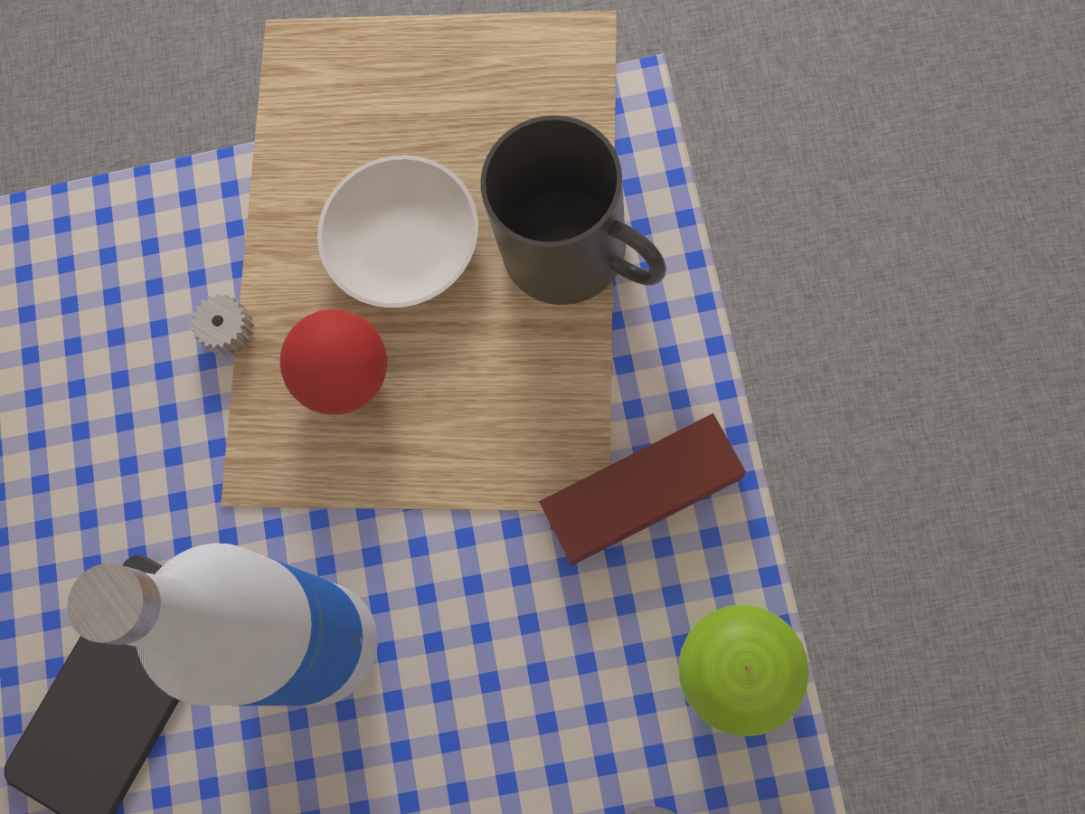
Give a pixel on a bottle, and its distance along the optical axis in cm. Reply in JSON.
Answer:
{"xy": [231, 628], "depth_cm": 53.1}

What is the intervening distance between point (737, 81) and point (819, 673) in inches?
34.01

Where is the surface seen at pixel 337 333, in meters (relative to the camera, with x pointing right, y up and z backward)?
(-0.124, 0.045, -0.726)

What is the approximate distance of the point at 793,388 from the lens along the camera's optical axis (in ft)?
5.460

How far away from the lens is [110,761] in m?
0.733

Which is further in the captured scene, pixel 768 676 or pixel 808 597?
pixel 808 597

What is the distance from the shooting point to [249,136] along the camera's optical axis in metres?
1.835

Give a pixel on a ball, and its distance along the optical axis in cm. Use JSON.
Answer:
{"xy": [333, 362], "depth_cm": 72.1}

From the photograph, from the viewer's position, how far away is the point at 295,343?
0.729 m

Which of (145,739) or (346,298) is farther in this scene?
(346,298)

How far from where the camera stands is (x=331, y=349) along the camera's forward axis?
72.2 centimetres

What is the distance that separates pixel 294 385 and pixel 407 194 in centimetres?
16.2

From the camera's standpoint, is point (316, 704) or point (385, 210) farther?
point (385, 210)

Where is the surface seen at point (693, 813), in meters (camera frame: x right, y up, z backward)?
(0.089, -0.239, -0.704)

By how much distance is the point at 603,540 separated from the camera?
2.368 ft

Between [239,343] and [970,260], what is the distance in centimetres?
121.5

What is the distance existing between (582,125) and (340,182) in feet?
0.604

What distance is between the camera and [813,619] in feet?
5.203

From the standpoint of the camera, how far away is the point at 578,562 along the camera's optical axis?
0.741 m
